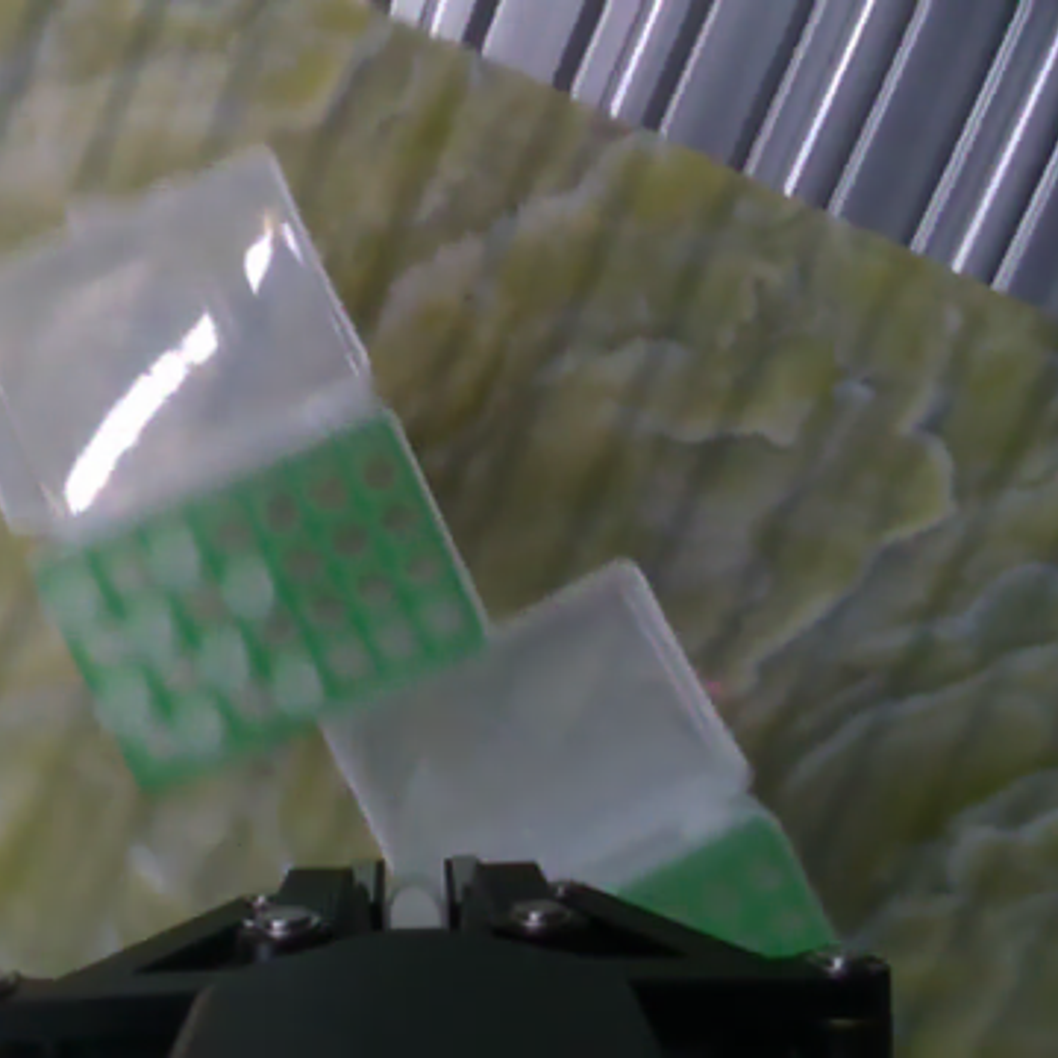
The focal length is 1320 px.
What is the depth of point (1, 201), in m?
0.52
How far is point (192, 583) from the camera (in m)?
0.41
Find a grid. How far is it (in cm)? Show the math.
Location: (274, 601)
Endpoints: (88, 682), (438, 529)
Apparent size = sqrt((438 - 88)^2 + (682 - 529)^2) = 382 px
Real size: about 11.8 cm
Depth = focal length * real size / apparent size = 1320 * 11.8 / 382 = 40.8 cm
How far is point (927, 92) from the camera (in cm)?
54.5
